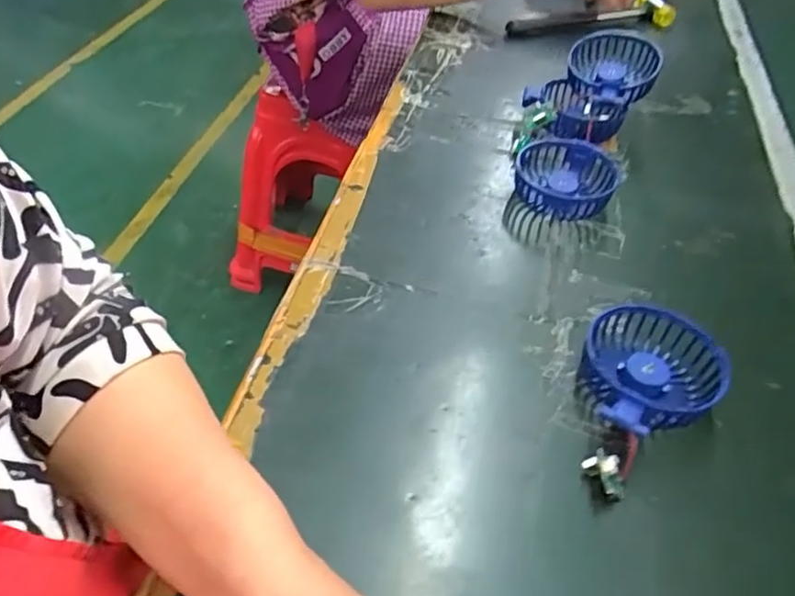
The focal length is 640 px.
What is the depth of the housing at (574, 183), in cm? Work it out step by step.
Edge pixels: (514, 178), (620, 178)
Physical size ≈ 9.7 cm
Apparent size = 620 − 514 = 106 px
Distance from the camera = focal length × physical size / apparent size = 640 × 9.7 / 106 = 58.6 cm
